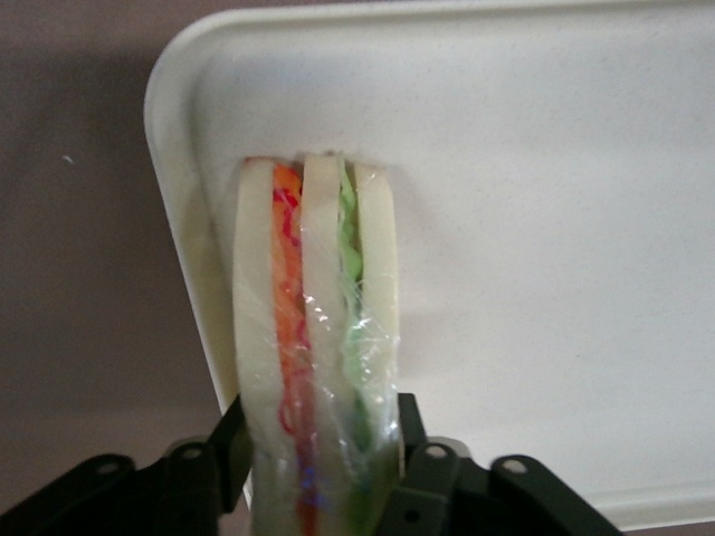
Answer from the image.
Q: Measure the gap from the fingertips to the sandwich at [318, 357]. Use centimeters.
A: 5.3 cm.
